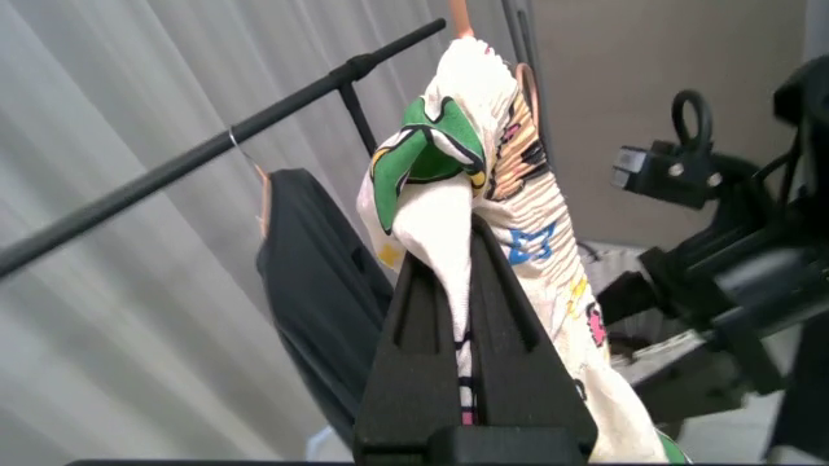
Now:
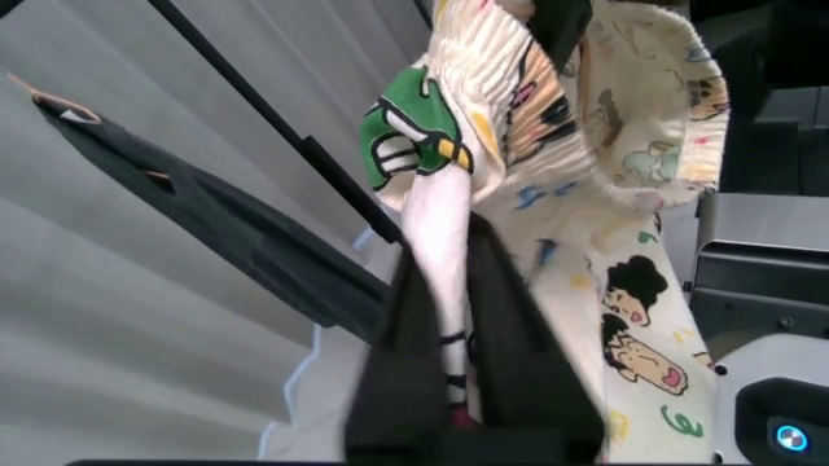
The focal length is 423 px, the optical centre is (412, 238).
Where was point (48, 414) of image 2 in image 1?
[133, 395]
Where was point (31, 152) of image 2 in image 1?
[210, 184]
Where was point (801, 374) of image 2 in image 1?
out of view
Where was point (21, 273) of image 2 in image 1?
[164, 273]
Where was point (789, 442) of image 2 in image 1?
out of view
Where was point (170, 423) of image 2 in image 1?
[212, 439]
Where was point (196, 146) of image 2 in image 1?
hidden
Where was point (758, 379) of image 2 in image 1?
out of view
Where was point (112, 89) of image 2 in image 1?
[282, 152]
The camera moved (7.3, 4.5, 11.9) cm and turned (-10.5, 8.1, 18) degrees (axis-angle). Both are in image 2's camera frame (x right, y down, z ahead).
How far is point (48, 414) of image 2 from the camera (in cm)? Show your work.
Match in image 1: (133, 395)
Lens distortion: small
Without the rotation = (133, 395) rotated by (10.5, -8.1, -18) degrees = (118, 412)
Disparity in x = 118 - 48 = 70 px
Pixels from centre = 118 - 412 = -294 px
Depth = (focal length * move right - pixels from centre * move ahead) / disparity = (423 * 7.3 - (-294) * 11.9) / 70 = (3087.9 - (-3498.6)) / 70 = 6586.5 / 70 = 94.1 cm
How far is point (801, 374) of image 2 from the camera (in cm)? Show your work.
Match in image 1: out of view, so can't triangulate
Depth by eye ~ 28.9 cm
